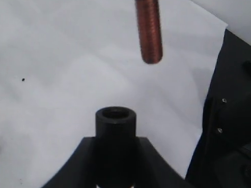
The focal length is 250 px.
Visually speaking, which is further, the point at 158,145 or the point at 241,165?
the point at 241,165

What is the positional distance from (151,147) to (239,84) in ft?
1.411

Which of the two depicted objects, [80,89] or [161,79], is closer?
[80,89]

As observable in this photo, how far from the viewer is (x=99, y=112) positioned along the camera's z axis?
113mm

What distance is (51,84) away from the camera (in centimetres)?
29.9

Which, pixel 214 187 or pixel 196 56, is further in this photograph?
pixel 196 56

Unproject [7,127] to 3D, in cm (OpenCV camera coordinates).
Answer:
(-11.8, 3.4, 24.8)

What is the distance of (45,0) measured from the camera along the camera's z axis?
1.237 ft

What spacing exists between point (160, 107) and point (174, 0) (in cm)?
31.0

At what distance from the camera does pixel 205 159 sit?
34.1 centimetres

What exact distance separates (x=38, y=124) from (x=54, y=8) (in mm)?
199

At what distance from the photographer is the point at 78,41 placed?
35.9 cm

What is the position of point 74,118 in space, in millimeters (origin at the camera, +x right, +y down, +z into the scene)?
(-58, 29, 288)

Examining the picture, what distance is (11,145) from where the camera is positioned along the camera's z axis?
242 millimetres

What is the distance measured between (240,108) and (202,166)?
0.096 meters

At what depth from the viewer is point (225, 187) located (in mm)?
331

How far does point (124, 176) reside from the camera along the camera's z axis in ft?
0.362
